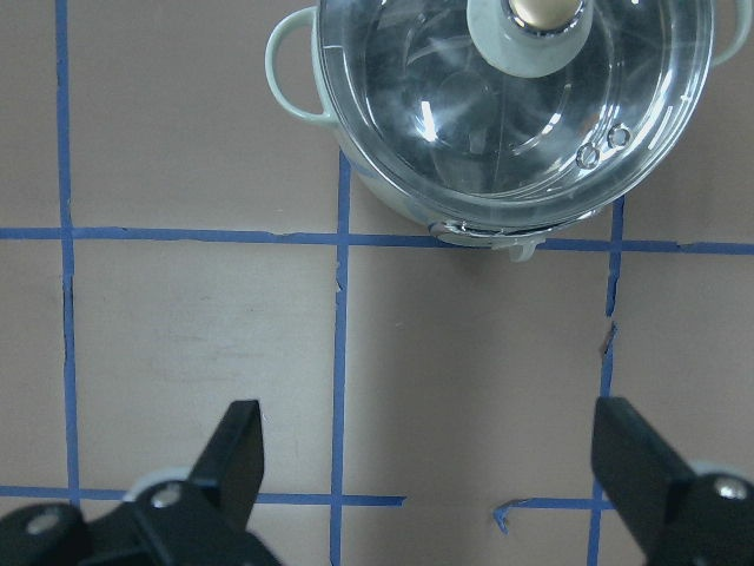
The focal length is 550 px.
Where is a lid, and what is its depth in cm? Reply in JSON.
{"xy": [496, 147], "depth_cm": 39.6}
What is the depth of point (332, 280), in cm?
48.6
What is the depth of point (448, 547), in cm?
50.9
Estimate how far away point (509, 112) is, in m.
0.393
